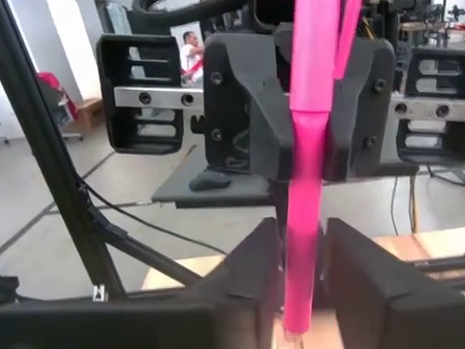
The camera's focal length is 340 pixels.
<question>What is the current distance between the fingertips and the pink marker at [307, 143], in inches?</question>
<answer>1.2</answer>
